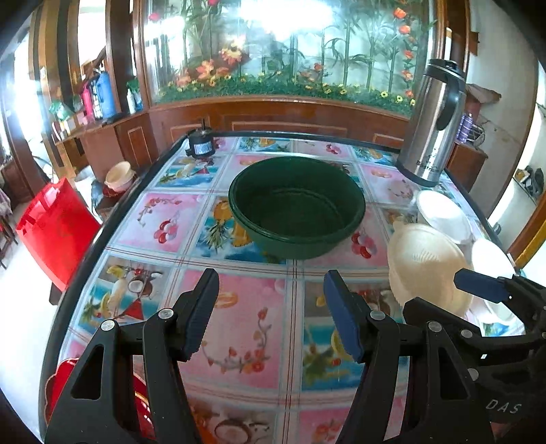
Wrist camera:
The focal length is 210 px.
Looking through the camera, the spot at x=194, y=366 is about sixteen centimetres away.
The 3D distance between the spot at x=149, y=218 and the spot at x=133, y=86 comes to one hundred twenty-two centimetres.
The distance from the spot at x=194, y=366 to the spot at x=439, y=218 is forty-six centimetres.
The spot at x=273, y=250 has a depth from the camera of twenty-four centimetres.
